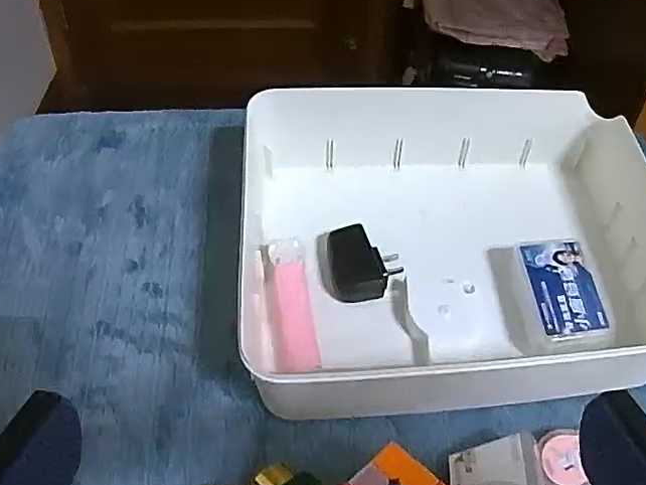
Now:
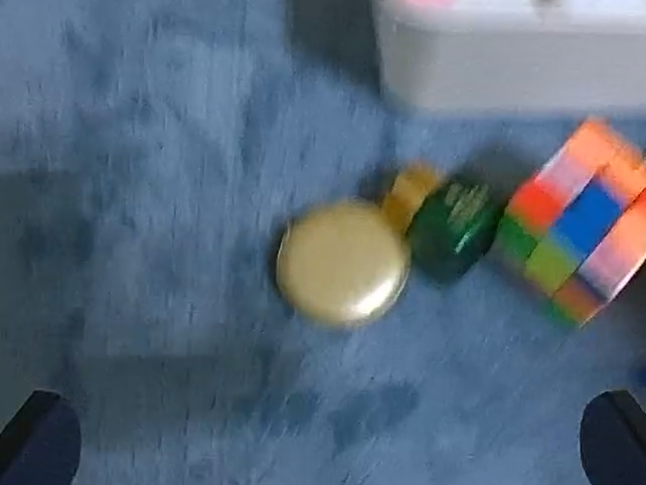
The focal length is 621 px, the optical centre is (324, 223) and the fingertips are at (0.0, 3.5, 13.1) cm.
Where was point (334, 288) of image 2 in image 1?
out of view
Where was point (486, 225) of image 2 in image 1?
out of view
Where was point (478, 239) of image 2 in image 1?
out of view
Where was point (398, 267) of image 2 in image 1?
out of view
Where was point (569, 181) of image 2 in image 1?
out of view
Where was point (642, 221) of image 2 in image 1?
out of view
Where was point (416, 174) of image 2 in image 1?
[271, 472]
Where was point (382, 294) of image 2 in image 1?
out of view
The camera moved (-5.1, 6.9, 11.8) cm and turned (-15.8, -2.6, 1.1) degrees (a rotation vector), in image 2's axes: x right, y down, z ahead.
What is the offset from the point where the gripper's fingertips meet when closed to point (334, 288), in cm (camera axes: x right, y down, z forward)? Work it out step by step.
Same point in image 1: out of view, so can't triangulate
Depth ≈ 24.8 cm
Right of the camera = (x - centre x) × depth / focal length = (334 - 324) × 24.8 / 621 = 0.4 cm
Down from the camera = (y - centre y) × depth / focal length = (288 - 223) × 24.8 / 621 = 2.6 cm
From the fingertips = (right, down, depth) - fingertips = (0.4, 2.6, 24.8) - (0.0, 3.5, 13.1) = (0.4, -0.9, 11.7) cm
Is that point where the fingertips would close? no
